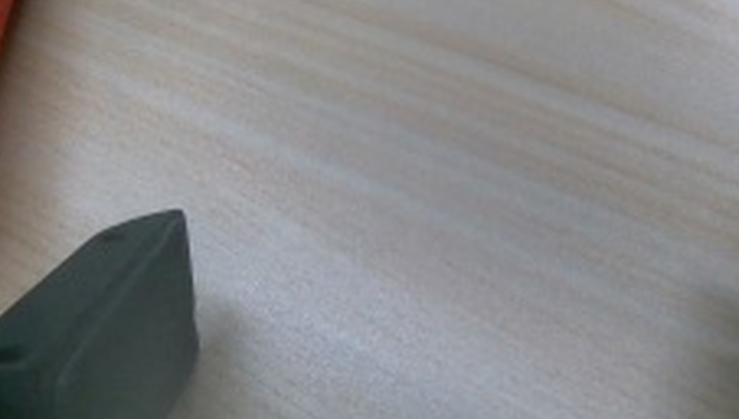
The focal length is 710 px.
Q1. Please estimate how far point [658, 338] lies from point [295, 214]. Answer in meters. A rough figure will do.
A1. Straight line: 0.06 m.

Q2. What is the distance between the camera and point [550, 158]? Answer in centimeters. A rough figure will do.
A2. Somewhere near 12 cm.

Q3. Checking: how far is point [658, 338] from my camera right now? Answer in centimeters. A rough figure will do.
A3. 10 cm or so.

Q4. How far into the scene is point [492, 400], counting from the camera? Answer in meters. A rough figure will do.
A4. Around 0.10 m.

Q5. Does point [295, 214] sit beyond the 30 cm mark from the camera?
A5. No.

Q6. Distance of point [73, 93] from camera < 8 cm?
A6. No.

